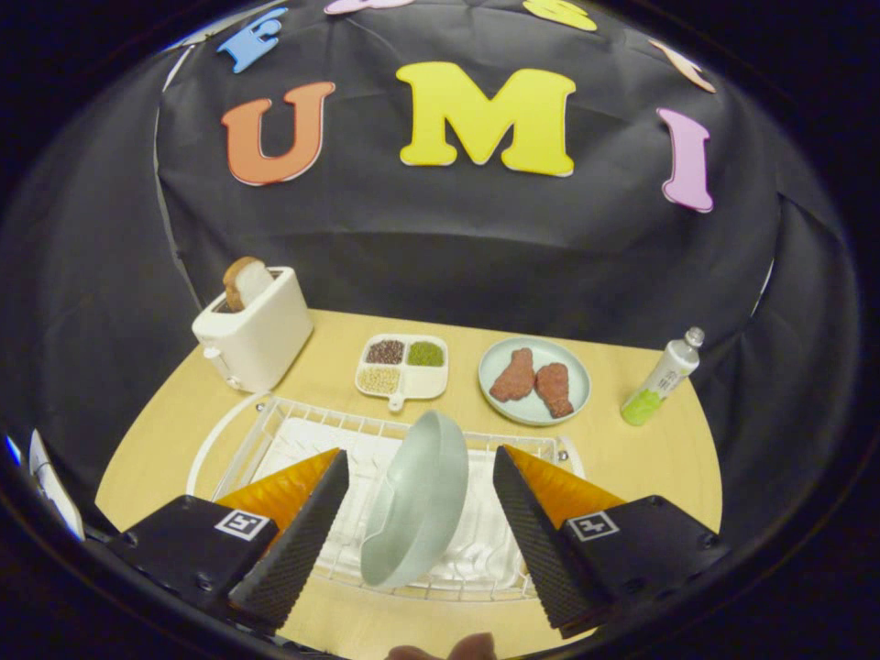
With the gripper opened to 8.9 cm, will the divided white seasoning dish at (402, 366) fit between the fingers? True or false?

False.

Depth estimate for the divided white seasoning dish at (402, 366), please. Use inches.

From the viewpoint of this photo, the divided white seasoning dish at (402, 366) is 20.4 in away.

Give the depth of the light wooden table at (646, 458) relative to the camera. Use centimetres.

Measured from the camera, the light wooden table at (646, 458) is 34.5 cm away.

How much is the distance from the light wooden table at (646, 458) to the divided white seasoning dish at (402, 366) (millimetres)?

Going straight from the light wooden table at (646, 458) to the divided white seasoning dish at (402, 366) covers 478 mm.

